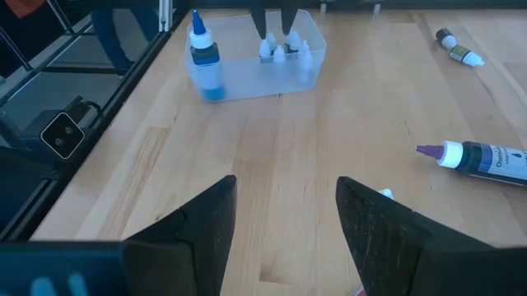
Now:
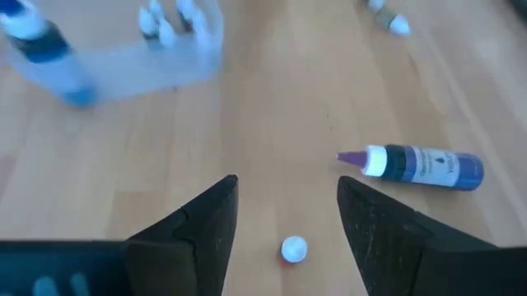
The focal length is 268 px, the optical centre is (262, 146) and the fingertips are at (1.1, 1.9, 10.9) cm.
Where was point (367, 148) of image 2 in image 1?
[444, 143]
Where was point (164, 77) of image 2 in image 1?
[273, 85]
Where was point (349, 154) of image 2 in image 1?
[427, 147]
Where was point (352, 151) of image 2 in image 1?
[430, 145]
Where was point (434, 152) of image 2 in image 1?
[510, 149]
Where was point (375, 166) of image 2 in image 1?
[451, 158]
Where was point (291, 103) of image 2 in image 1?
[373, 111]
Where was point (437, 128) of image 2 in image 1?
[511, 136]
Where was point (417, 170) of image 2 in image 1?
[492, 162]
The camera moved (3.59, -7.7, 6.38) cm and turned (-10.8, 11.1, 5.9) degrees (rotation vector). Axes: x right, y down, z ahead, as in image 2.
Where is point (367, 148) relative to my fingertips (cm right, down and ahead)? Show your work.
Same point in image 1: (444, 143)
Lens distortion: small
Corrected for the turn = (444, 143) rotated by (10.8, -11.1, -5.9) degrees = (376, 80)
Shift in y = 80 - 148 = -68 px
Pixels from centre = 80 - 146 = -66 px
Depth = (focal length · move down - pixels from centre · move ahead) / shift = (268 · (-7.7) - (-66) · 6.38) / (-68) = (-2063.6 - (-421.08)) / (-68) = -1642.52 / (-68) = 24.2 cm
Right of the camera = (x - centre x) · depth / focal length = (367 - 262) · 24.2 / 268 = 9.5 cm
Down from the camera = (y - centre y) · depth / focal length = (148 - 146) · 24.2 / 268 = 0.2 cm
From the fingertips = (right, down, depth) - fingertips = (9.5, 0.2, 24.2) - (1.1, 1.9, 10.9) = (8.4, -1.7, 13.3) cm
Between the fingers? no
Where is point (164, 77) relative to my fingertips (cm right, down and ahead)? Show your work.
Same point in image 1: (273, 85)
Lens distortion: small
Corrected for the turn = (273, 85) rotated by (10.8, -11.1, -5.9) degrees = (210, 29)
Shift in y = 29 - 77 = -48 px
Pixels from centre = 29 - 146 = -117 px
Depth = (focal length · move down - pixels from centre · move ahead) / shift = (268 · (-7.7) - (-117) · 6.38) / (-48) = (-2063.6 - (-746.46)) / (-48) = -1317.14 / (-48) = 27.4 cm
Right of the camera = (x - centre x) · depth / focal length = (164 - 262) · 27.4 / 268 = -10.0 cm
Down from the camera = (y - centre y) · depth / focal length = (77 - 146) · 27.4 / 268 = -7.1 cm
From the fingertips = (right, down, depth) - fingertips = (-10.0, -7.1, 27.4) - (1.1, 1.9, 10.9) = (-11.1, -9.0, 16.5) cm
Between the fingers? no
